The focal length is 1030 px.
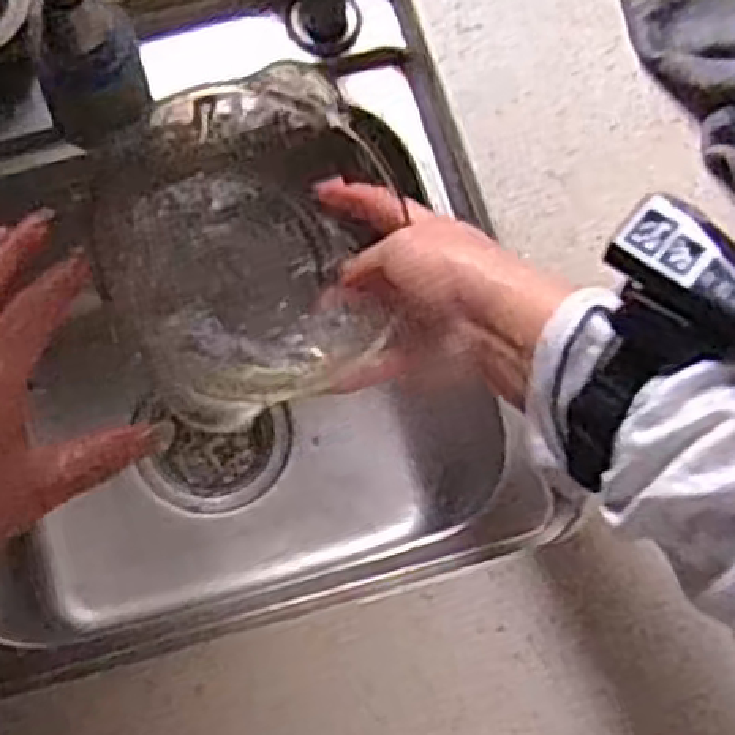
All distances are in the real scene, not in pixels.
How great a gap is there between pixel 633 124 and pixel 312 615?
314 mm

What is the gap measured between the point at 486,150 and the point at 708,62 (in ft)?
0.417

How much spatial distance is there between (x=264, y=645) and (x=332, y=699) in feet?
0.134

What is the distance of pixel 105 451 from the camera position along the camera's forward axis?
1.332 ft

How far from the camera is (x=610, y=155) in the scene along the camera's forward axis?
0.565 metres

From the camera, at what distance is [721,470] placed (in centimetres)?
34.5

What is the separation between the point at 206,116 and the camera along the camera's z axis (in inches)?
19.73

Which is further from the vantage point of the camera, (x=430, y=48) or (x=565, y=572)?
(x=430, y=48)

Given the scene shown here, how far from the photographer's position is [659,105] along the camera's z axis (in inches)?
22.61

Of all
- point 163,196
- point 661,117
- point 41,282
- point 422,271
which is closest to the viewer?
point 41,282

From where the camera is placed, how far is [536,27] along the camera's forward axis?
58.9cm

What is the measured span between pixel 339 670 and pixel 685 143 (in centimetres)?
33.2

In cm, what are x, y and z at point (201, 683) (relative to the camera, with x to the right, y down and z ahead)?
(-7.8, 14.9, 47.3)

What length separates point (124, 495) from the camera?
2.264ft

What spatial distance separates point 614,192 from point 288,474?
29.7cm

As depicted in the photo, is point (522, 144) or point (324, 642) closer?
point (324, 642)

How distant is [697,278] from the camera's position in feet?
1.190

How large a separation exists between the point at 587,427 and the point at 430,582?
13.4 centimetres

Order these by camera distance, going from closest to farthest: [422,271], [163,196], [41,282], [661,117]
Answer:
[41,282], [422,271], [163,196], [661,117]

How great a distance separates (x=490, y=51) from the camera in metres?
0.581

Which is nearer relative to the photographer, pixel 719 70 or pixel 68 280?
pixel 68 280

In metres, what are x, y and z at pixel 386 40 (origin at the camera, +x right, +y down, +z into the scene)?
(0.010, -0.188, 0.604)

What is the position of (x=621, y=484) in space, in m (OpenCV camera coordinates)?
(0.092, 0.043, 0.378)
